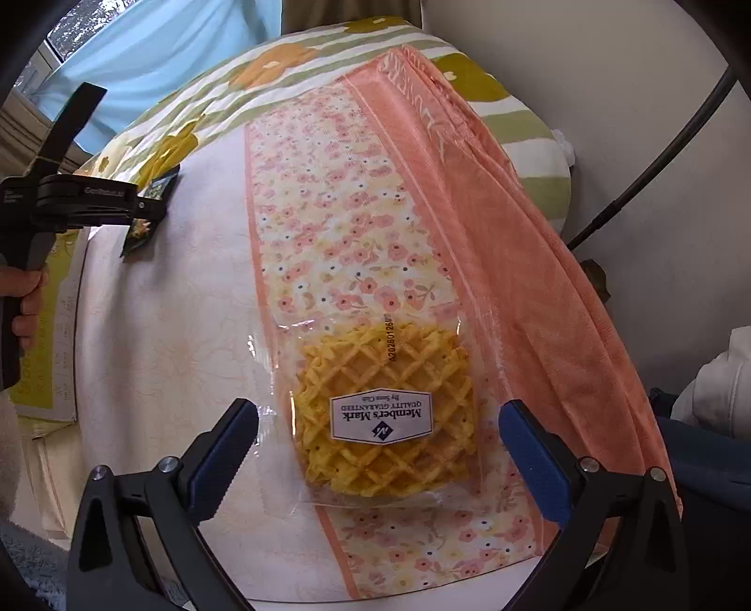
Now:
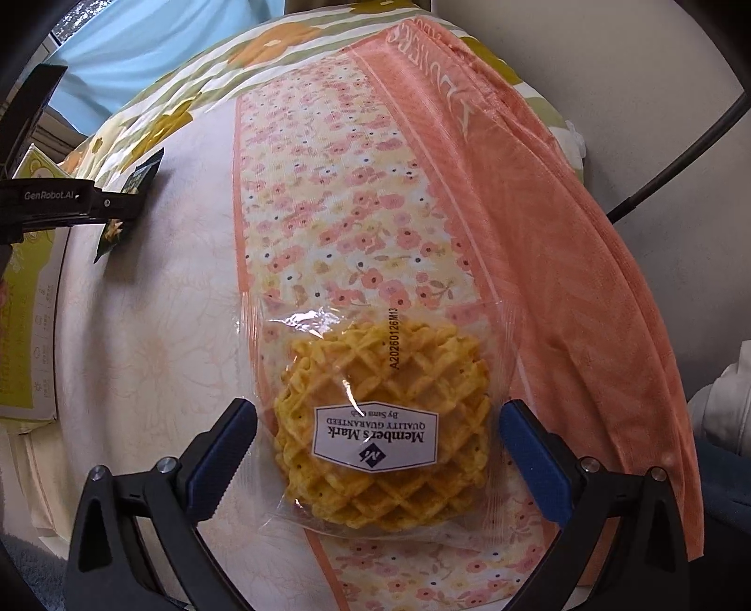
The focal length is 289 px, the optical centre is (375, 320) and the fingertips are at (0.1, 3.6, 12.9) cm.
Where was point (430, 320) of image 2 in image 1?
[416, 318]
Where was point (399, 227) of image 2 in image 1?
[389, 243]
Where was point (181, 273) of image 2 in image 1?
[204, 284]
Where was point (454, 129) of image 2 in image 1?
[435, 155]
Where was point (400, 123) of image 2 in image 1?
[390, 151]
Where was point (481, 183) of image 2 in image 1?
[457, 201]
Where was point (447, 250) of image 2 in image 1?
[429, 260]
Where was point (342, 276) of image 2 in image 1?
[344, 284]
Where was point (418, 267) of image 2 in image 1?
[406, 274]
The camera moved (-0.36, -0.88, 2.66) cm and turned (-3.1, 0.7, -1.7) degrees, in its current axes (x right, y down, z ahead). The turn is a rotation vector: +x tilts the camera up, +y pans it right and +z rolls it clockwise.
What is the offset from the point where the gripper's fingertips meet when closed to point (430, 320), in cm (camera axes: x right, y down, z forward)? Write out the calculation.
Match in image 1: (416, 318)
Lens distortion: small
With the camera's turn undone = (416, 318) rotated by (3.1, -0.7, 1.7) degrees = (413, 304)
Parallax in x = 413 - 430 = -17 px
Pixels from centre = 413 - 375 = 38 px
Depth = (focal length × move right - pixels from centre × move ahead) / parallax = (289 × (-0.36) - 38 × 2.66) / (-17) = (-104.04 - 101.08) / (-17) = -205.12 / (-17) = 12.1 cm
Right of the camera = (x - centre x) × depth / focal length = (430 - 375) × 12.1 / 289 = 2.3 cm
Down from the camera = (y - centre y) × depth / focal length = (320 - 320) × 12.1 / 289 = 0.0 cm
From the fingertips = (right, down, depth) - fingertips = (2.3, 0.0, 12.1) - (0.1, 3.6, 12.9) = (2.2, -3.6, -0.8) cm
Between the fingers? no
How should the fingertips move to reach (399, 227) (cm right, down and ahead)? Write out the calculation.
Match in image 1: (389, 243)
Lens distortion: small
With the camera's turn undone = (389, 243) rotated by (3.1, -0.7, 1.7) degrees = (388, 226)
Parallax in x = 388 - 399 = -11 px
Pixels from centre = 388 - 375 = 13 px
Depth = (focal length × move right - pixels from centre × move ahead) / parallax = (289 × (-0.36) - 13 × 2.66) / (-11) = (-104.04 - 34.58) / (-11) = -138.62 / (-11) = 12.6 cm
Right of the camera ≈ 1.1 cm
Down from the camera ≈ -4.2 cm
From the fingertips = (right, down, depth) - fingertips = (1.1, -4.2, 12.6) - (0.1, 3.6, 12.9) = (1.0, -7.8, -0.3) cm
Between the fingers? no
